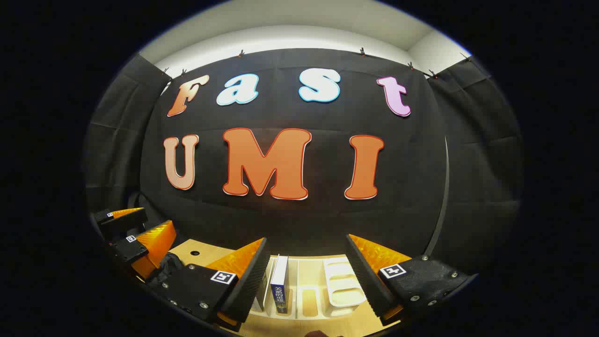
Query: Find the depth of the surface at (344, 282). (Unit: mm)
Result: 287 mm
Query: Judging from the image, how far is the surface at (240, 90) from the surface at (207, 79)? (Unit: mm)
Result: 283 mm
Query: What's the distance from my viewpoint to the surface at (207, 79)? (Unit: mm)
Result: 554 mm
Query: depth of the surface at (193, 193)
(Unit: mm)
Result: 581 mm
Query: Tell me how far into the scene the surface at (330, 159) sits, measured from the camera. (Unit: mm)
Result: 564 mm
Query: Depth estimate for the surface at (283, 118), please. (Unit: mm)
Result: 553 mm
